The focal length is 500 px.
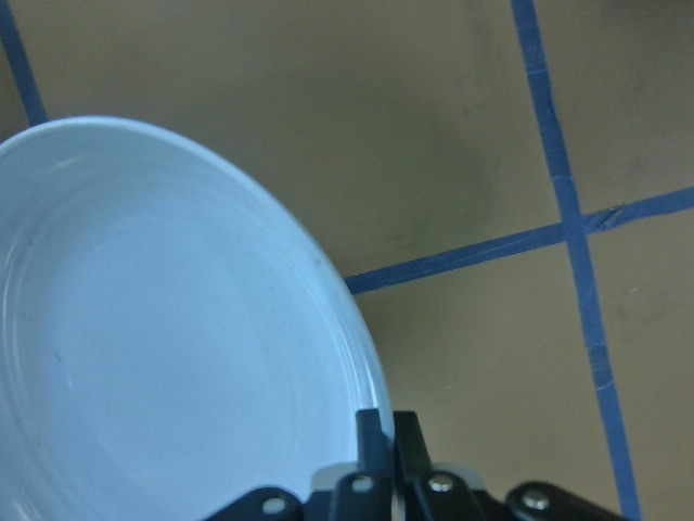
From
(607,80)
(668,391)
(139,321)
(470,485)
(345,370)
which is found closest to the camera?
(470,485)

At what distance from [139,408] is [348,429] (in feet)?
0.293

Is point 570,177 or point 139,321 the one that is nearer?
point 139,321

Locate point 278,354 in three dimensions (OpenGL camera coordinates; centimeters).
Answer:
(-2.9, -3.8, -20.2)

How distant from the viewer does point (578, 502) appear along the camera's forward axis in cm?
10.5

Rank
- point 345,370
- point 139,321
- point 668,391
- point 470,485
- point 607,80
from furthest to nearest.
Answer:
point 668,391
point 607,80
point 139,321
point 345,370
point 470,485

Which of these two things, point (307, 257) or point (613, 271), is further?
point (613, 271)

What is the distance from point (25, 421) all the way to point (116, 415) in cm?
3.9

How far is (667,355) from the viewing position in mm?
253

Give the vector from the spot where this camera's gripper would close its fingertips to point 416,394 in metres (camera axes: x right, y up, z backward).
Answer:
(0.024, -0.013, -0.105)

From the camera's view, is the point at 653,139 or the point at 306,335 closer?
the point at 306,335

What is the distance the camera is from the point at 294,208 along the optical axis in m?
0.253

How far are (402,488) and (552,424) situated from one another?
0.163 metres

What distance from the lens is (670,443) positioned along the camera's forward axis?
0.259 m

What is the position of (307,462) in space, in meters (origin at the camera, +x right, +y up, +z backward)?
(-0.017, -0.081, -0.201)

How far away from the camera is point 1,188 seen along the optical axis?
0.183 metres

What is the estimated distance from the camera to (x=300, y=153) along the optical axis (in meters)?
0.248

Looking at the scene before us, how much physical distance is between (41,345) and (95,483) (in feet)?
0.201

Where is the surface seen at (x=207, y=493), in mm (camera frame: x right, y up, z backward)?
(-60, -98, -212)

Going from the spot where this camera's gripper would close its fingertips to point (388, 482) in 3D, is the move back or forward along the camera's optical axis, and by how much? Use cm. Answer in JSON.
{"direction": "back", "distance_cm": 4.4}

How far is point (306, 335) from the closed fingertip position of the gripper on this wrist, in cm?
5.3

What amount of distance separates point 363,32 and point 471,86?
5.7cm

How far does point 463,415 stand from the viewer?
0.265 m

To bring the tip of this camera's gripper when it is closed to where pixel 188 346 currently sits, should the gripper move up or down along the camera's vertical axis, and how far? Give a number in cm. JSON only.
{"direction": "up", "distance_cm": 2.2}

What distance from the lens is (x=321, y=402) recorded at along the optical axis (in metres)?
0.193

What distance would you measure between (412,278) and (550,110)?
0.103m

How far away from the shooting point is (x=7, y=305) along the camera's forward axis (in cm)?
20.8
